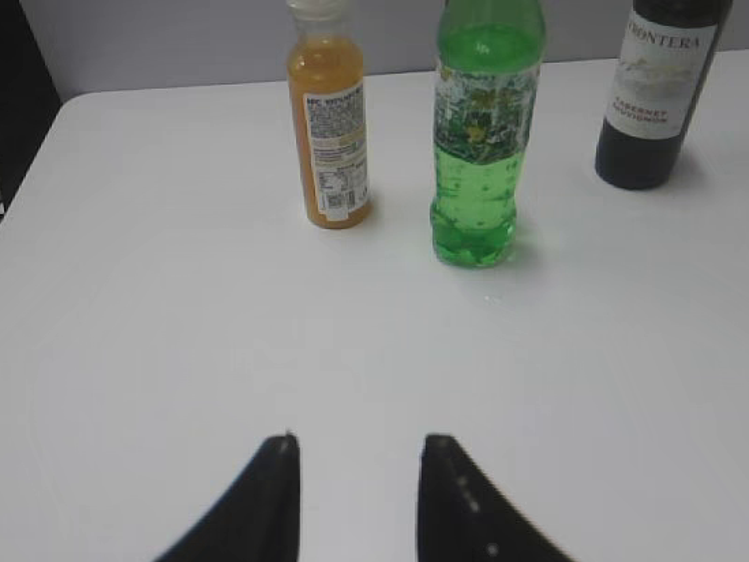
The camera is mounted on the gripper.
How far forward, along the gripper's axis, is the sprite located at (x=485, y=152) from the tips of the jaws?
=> That'd be 30.0 cm.
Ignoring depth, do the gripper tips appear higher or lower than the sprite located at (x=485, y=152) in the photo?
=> The gripper tips are lower in the photo.
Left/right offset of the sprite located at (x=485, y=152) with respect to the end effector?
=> About 7.8 cm right.
